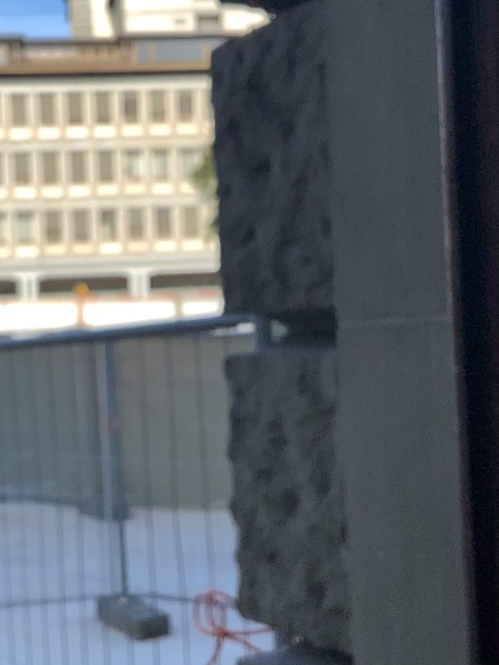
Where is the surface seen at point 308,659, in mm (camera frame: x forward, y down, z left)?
(1690, 498, -90)

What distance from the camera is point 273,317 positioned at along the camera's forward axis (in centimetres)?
173

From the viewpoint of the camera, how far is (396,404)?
1426 millimetres

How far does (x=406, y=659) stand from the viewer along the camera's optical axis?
1.42m

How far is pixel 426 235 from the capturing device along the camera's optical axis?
1.35m

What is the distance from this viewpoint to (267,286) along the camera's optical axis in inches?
68.3

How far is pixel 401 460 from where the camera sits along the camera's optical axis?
142 centimetres

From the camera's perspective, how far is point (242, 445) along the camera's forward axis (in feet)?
6.00

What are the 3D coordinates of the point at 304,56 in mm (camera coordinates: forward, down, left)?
(1546, -381, -74)

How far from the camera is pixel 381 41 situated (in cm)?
141

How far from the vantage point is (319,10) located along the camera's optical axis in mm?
1511
